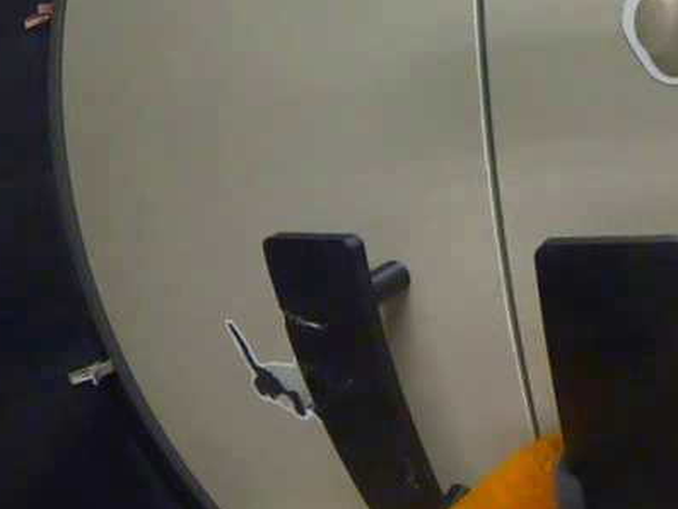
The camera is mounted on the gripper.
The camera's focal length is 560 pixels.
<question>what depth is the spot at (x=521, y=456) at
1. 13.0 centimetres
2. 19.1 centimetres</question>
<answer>1.</answer>
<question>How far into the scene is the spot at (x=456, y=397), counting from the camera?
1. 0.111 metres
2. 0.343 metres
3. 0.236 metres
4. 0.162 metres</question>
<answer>4.</answer>
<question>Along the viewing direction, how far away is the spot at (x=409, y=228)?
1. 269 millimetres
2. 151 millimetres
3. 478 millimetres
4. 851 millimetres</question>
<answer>2.</answer>
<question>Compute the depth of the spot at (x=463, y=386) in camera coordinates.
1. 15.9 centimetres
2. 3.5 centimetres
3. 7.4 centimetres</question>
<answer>1.</answer>
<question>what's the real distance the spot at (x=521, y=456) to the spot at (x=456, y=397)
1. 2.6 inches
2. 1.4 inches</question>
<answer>2.</answer>
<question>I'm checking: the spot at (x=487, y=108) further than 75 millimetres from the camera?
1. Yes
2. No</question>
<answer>1.</answer>
